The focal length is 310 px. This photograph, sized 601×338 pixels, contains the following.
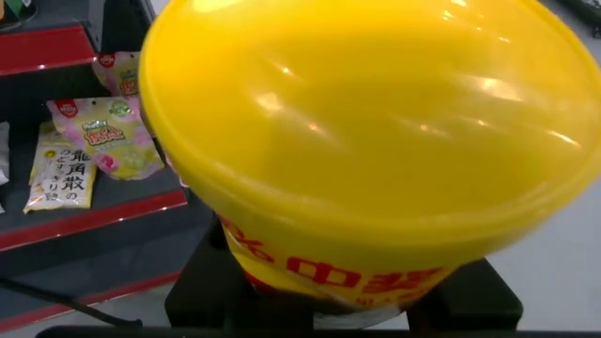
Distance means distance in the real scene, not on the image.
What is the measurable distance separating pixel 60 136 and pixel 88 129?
0.22m

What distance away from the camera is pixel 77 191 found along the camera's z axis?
68.5 cm

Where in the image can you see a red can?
[365,122]

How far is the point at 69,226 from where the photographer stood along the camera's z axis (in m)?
0.69

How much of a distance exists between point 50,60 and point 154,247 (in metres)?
0.79

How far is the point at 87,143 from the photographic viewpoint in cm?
63.5

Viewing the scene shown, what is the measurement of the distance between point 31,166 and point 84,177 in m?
0.15

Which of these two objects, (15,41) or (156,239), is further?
(156,239)

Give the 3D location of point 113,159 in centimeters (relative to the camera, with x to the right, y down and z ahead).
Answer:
(-40.7, -2.2, 66.9)

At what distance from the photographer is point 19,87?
2.325 feet

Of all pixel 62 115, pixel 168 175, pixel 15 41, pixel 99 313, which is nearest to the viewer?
pixel 15 41

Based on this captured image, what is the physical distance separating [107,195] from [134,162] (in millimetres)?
104

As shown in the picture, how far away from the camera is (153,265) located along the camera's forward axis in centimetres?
100.9

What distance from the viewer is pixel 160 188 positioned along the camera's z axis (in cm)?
71.7

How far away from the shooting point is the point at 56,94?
745 millimetres

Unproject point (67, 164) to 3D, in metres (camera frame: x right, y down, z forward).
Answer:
(-0.540, -0.011, 0.710)

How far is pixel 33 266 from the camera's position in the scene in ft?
3.24

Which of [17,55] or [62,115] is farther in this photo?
[62,115]
